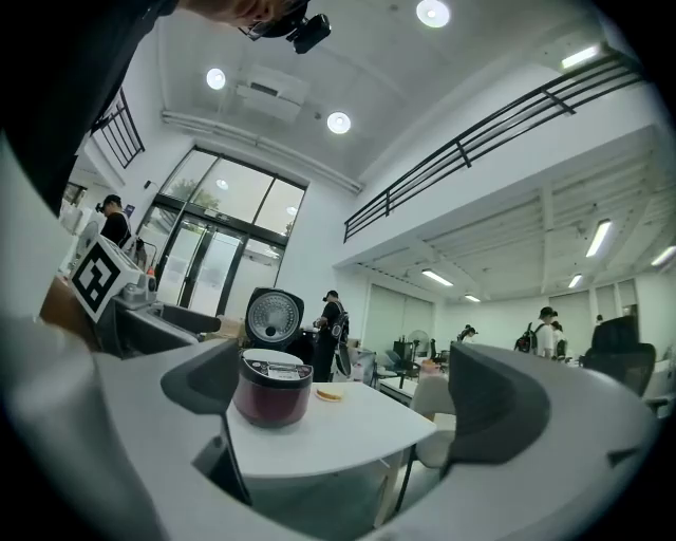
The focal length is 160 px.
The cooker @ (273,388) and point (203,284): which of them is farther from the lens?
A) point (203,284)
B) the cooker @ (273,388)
A)
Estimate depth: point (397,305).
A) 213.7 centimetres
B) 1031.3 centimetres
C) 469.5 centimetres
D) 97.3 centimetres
C)
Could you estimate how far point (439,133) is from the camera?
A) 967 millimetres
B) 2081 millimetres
B)
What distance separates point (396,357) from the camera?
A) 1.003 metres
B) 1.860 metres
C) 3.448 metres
C)
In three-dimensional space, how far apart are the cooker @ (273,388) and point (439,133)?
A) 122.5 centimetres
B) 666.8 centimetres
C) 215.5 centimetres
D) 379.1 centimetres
D)
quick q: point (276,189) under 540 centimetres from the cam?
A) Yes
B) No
A)
